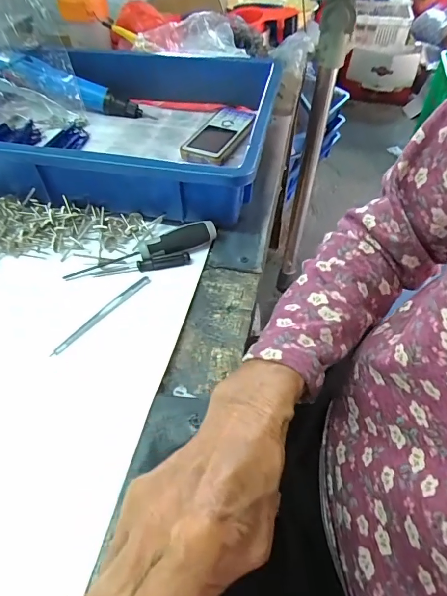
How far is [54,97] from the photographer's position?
0.565m

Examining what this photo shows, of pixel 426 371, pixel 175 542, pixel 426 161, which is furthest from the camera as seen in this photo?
pixel 426 161

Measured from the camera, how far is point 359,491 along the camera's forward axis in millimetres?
247

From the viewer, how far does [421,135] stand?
0.826ft

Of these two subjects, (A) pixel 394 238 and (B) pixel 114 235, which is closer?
(A) pixel 394 238

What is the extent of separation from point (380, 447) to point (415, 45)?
2687 millimetres

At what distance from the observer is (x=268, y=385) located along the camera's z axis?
0.735 feet

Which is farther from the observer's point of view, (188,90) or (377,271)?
(188,90)

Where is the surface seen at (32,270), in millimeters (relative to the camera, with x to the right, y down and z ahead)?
(-189, -27, 384)

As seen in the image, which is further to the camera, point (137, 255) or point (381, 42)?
point (381, 42)

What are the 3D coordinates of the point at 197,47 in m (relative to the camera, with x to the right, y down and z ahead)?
(-0.045, -0.428, 0.653)

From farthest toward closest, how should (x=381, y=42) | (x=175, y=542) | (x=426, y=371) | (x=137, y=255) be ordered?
(x=381, y=42) → (x=137, y=255) → (x=426, y=371) → (x=175, y=542)

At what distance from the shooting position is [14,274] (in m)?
0.380

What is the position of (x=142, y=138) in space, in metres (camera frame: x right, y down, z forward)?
(-0.112, -0.220, 0.531)

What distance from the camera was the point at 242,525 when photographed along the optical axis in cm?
17.5

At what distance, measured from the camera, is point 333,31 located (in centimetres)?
66.7

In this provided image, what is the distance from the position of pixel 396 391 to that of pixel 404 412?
0.041 feet

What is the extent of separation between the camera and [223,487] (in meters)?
0.178

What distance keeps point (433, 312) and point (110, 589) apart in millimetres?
192

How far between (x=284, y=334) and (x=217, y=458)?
0.088 m

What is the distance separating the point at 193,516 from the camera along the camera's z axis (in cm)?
16.4

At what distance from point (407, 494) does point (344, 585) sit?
0.113 m

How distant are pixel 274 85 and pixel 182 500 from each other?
1.514 feet
